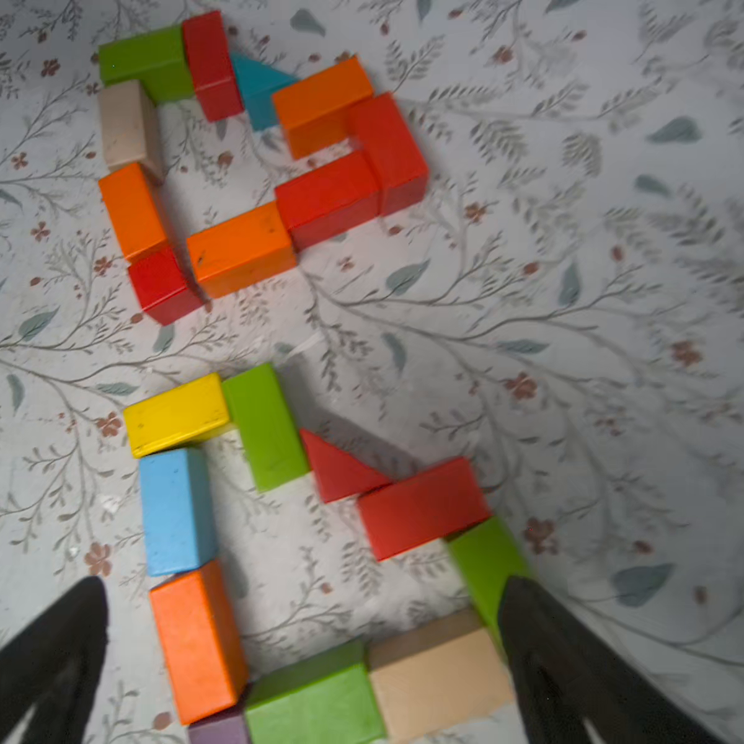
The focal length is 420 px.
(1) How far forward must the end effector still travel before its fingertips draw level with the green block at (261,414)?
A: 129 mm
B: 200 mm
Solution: A
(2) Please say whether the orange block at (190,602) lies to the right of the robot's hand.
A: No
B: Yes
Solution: A
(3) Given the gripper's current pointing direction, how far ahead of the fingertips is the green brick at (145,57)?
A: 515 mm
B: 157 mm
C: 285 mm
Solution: C
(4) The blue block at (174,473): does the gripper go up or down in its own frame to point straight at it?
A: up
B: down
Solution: B
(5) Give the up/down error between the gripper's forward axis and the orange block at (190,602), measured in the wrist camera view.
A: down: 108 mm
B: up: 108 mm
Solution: A
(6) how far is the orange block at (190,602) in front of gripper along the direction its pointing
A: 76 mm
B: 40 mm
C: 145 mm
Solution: A
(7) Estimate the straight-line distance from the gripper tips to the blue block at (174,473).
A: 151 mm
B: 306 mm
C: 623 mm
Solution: A
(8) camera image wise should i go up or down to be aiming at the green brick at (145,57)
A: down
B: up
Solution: B
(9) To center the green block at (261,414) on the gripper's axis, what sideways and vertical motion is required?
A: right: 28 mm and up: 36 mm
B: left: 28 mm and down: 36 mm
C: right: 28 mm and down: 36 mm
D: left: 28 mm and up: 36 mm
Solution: B
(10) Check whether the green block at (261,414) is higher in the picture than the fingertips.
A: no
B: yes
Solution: B
